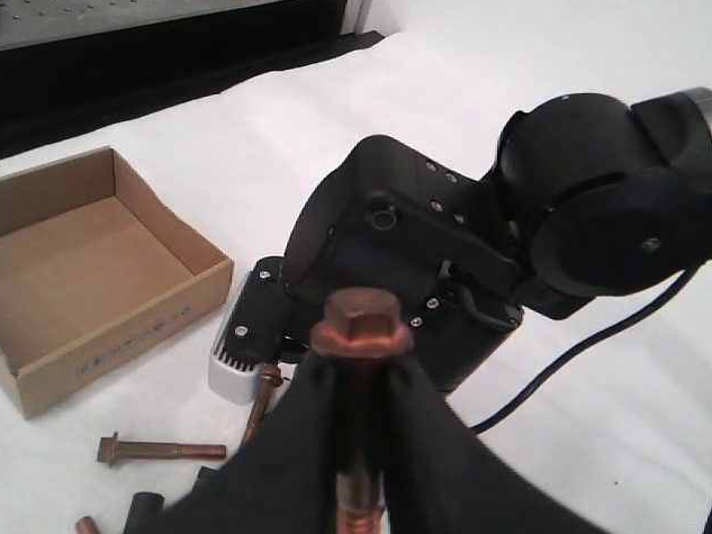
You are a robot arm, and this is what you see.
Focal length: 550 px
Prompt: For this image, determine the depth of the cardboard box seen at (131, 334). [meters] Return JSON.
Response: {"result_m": 0.373}

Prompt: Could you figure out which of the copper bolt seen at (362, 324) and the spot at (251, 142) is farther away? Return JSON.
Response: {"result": "spot at (251, 142)"}

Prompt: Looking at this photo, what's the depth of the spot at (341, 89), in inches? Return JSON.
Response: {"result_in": 26.9}

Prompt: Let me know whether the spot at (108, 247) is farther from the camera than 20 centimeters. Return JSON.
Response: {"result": true}

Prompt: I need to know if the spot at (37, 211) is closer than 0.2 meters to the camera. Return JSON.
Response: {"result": false}

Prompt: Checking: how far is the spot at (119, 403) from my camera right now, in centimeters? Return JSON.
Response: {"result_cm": 35.7}

